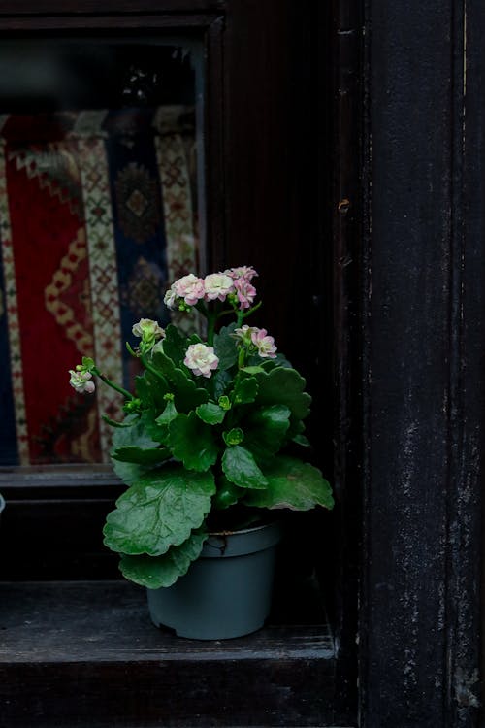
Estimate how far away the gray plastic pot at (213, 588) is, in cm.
169.1
